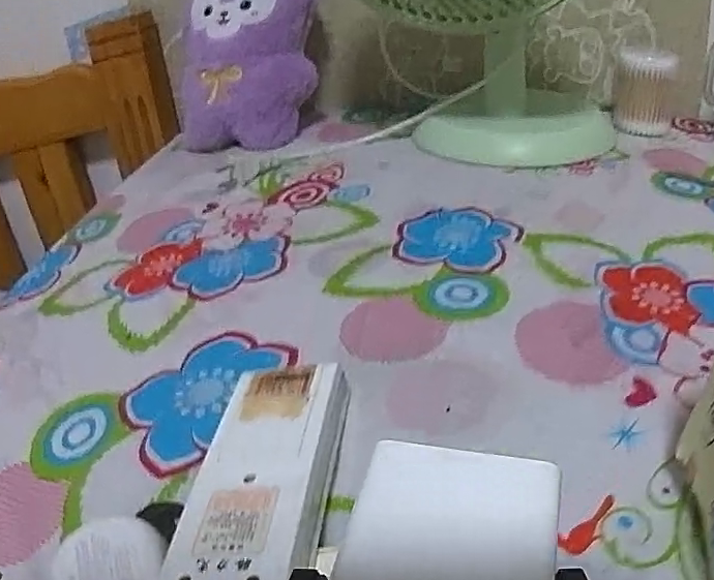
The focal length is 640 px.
- What is the depth value of the point at [235, 475] in mm? Roughly is fine.
- ~209 mm
- camera to the point at [204, 260] longer than camera to the point at [447, 334]?
- Yep
- Roughly how far is the point at [235, 475] from the point at [105, 126] in the actual scene in mm? Roughly is fine.
- ~585 mm
